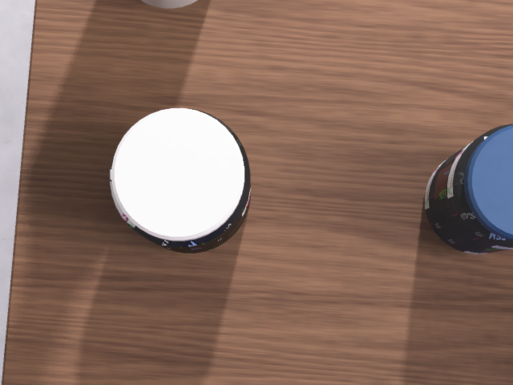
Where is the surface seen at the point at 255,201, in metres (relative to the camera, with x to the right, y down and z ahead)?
(-0.001, 0.007, 0.751)

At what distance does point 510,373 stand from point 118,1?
38.4cm

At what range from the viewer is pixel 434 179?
717mm

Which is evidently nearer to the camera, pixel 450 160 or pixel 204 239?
pixel 204 239

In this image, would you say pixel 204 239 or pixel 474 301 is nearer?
pixel 204 239

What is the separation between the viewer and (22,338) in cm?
74.2

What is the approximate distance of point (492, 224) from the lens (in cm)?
60.5

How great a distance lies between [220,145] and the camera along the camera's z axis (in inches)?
24.58

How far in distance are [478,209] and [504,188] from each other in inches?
0.76

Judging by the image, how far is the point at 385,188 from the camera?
2.467 ft

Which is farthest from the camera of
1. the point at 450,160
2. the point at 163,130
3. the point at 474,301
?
the point at 474,301

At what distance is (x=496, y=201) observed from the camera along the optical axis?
60.6 cm

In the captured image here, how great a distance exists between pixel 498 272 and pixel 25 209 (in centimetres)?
33.7

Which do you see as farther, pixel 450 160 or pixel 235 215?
pixel 450 160

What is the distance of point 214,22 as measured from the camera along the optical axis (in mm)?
763

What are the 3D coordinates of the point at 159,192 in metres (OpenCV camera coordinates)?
(-0.057, 0.000, 0.622)

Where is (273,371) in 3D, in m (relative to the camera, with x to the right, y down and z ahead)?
(0.012, 0.125, 0.740)

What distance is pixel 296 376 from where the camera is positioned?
2.427 feet

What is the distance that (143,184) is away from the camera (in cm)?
62.2

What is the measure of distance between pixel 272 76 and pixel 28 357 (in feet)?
0.861

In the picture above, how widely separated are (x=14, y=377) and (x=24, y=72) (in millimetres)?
994

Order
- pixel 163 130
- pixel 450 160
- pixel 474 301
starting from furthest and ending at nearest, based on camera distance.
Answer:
pixel 474 301, pixel 450 160, pixel 163 130

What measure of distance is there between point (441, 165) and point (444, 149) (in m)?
0.031
